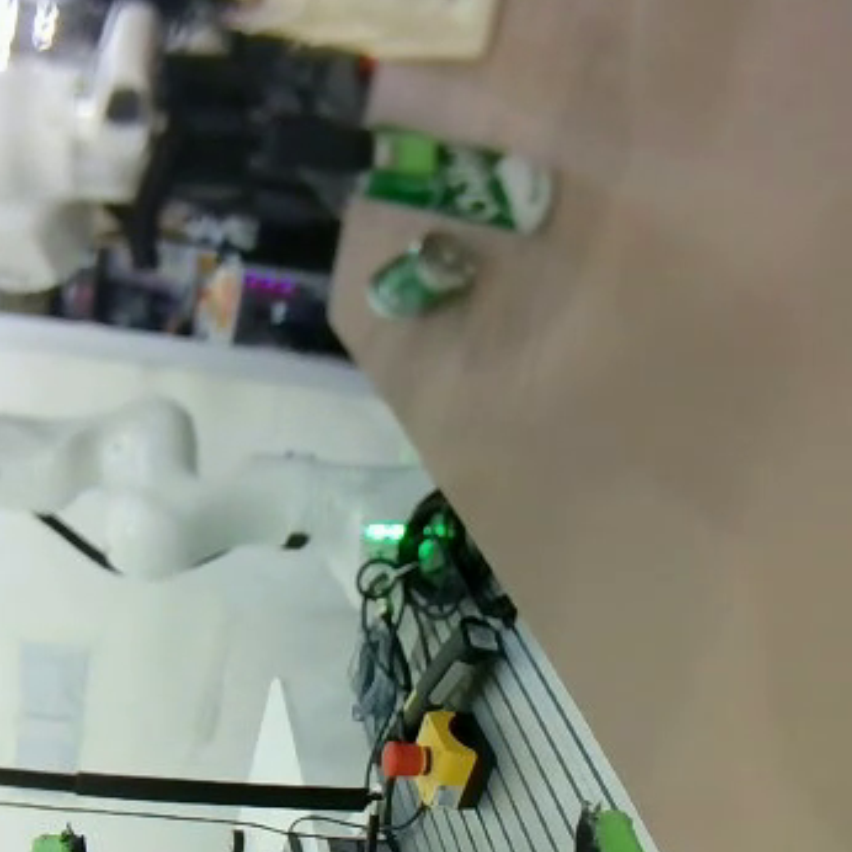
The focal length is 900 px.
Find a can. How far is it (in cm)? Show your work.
Pixel: (424, 279)
Endpoints: (404, 255), (438, 306)
Size in the image = √((438 − 404)² + (306 − 255)²) = 61 px
True size ≈ 5.2 cm
Depth = focal length × true size ÷ size in the image = 900 × 5.2 ÷ 61 = 76.7 cm
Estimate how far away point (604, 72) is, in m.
0.492
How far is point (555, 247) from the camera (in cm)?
54.8
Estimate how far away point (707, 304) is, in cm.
38.9
